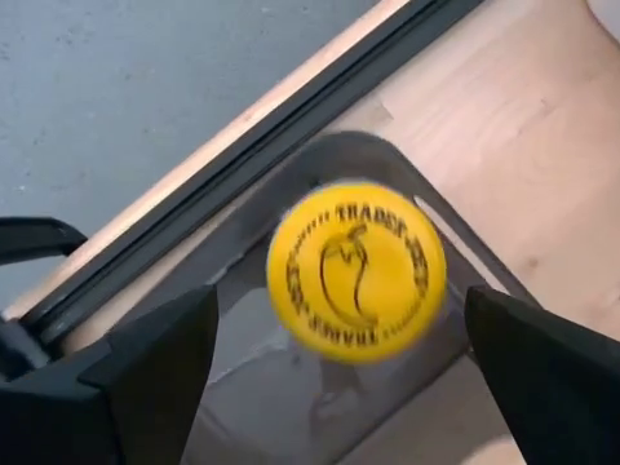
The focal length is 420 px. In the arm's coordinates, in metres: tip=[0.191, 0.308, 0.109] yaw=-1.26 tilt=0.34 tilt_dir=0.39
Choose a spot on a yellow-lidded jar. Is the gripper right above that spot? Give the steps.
Yellow-lidded jar: at (357, 270)
Spot straight below the gripper: (341, 310)
Offset right in the image: about 0.004 m
Offset up in the image: about 0.010 m
Image right, in the arm's axes = (cos(yaw), sin(yaw)) = (cos(-1.26), sin(-1.26)) = (0.306, -0.952)
Image up, in the arm's axes = (-sin(yaw), cos(yaw)) = (0.952, 0.306)
Move = offset right * image right + offset up * image up = 0.004 * (0.306, -0.952) + 0.010 * (0.952, 0.306) = (0.011, -0.001) m
Goal = tip + move = (0.191, 0.308) + (0.011, -0.001) = (0.202, 0.307) m
Distance to move = sqrt(0.011^2 + (-0.001)^2) = 0.011 m
Lined up (within 0.02 m)? 0.011 < 0.02, so yes
